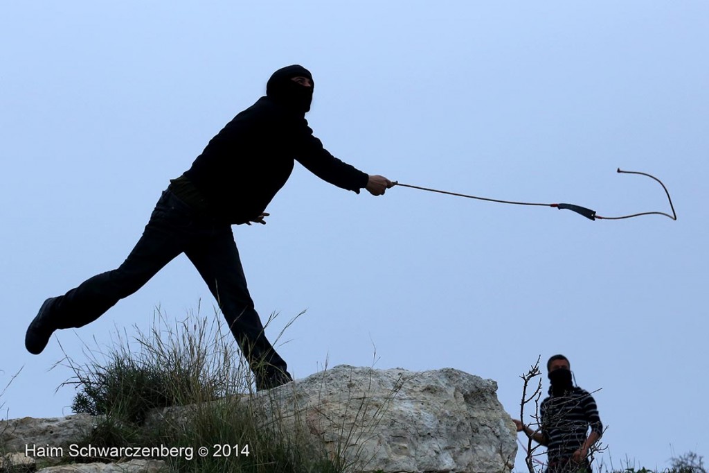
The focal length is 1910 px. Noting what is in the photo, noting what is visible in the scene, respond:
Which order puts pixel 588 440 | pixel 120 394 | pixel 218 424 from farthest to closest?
pixel 588 440 > pixel 120 394 > pixel 218 424

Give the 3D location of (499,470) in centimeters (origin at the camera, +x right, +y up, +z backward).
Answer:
(89, -143, -1170)

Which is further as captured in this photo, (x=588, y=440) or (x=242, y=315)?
(x=588, y=440)

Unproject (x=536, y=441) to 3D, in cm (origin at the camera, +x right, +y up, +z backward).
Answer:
(127, -142, -1326)

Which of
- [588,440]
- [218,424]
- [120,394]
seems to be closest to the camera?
[218,424]

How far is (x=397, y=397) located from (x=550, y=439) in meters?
2.68

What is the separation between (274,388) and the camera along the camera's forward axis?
1123cm

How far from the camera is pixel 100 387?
12539 mm

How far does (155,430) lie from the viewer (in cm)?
1130

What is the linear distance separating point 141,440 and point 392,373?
1681 mm

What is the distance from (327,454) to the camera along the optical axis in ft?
33.9

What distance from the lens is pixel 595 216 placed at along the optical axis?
13492 mm

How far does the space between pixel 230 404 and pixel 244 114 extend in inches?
104

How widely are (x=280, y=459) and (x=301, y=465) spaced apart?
118mm

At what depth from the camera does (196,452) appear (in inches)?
401

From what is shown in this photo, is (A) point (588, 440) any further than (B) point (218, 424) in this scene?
Yes

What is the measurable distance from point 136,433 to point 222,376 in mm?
876

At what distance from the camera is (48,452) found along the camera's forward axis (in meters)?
11.4

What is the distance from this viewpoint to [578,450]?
13625mm

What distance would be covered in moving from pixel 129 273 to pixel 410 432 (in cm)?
227

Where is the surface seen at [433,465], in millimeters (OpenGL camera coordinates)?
(456, -1322, -11047)

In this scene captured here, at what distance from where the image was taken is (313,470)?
9.91 m
